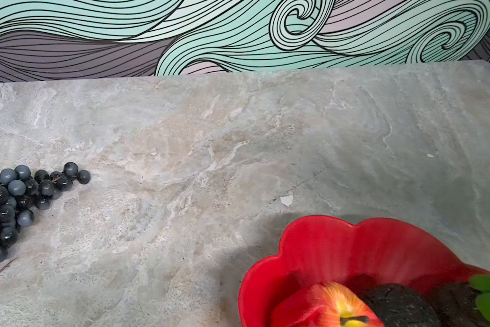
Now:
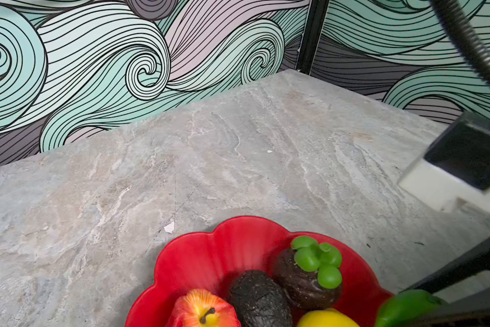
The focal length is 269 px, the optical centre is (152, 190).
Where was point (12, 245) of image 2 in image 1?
[120, 159]
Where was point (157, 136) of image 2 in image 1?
[287, 95]
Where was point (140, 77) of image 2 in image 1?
[288, 20]
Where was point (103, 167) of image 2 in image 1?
[221, 111]
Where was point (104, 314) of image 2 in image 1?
[203, 259]
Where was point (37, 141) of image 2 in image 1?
[155, 62]
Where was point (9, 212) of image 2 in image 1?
[120, 126]
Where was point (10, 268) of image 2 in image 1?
[116, 180]
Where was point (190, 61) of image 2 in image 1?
[356, 15]
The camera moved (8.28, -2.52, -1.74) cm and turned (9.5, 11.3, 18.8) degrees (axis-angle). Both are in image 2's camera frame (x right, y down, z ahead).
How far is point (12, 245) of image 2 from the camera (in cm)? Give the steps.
In image 1: (120, 159)
Lens distortion: small
Without the rotation = (120, 159) rotated by (-9.5, -11.3, -18.8) degrees = (64, 224)
Disparity in x = 64 − 12 = 52 px
Pixels from centre = 64 − 152 = -88 px
Depth = (focal length × move right − pixels from centre × move ahead) / disparity = (269 × 8.28 − (-88) × (-1.74)) / 52 = (2227.32 − 153.12) / 52 = 2074.2 / 52 = 39.9 cm
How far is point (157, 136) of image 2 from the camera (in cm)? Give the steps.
In image 1: (287, 95)
Lens distortion: small, but non-square pixels can throw off triangulation
Depth by eye ≈ 57.0 cm
